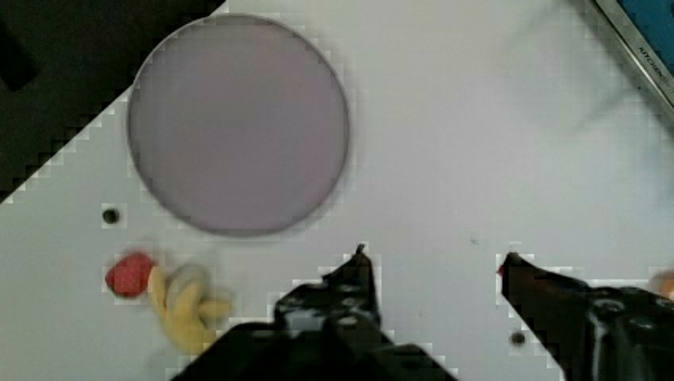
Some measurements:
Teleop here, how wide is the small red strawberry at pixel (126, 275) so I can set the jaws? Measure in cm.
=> 5.4
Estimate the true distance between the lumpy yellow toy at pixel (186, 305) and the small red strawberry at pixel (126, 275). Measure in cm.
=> 7.7
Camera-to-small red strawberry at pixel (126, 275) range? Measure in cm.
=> 54.5
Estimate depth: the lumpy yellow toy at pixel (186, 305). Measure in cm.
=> 53.4
